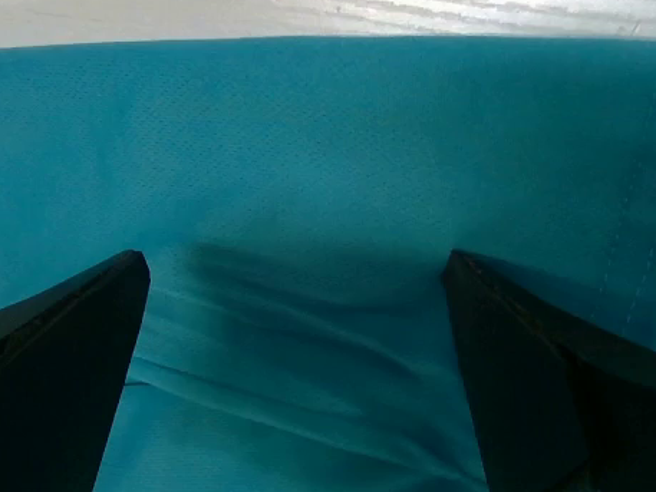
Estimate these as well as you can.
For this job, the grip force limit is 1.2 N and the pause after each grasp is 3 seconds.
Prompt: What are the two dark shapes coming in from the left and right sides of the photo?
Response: The gripper's fingers

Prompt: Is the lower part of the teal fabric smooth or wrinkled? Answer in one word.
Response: Wrinkled

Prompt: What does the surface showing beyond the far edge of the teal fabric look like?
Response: It is a pale, whitish surface with some shine.

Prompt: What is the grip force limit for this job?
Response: 1.2 N

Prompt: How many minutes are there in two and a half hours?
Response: 150 minutes

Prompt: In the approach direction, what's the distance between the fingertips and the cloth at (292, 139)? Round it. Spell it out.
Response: One inch.

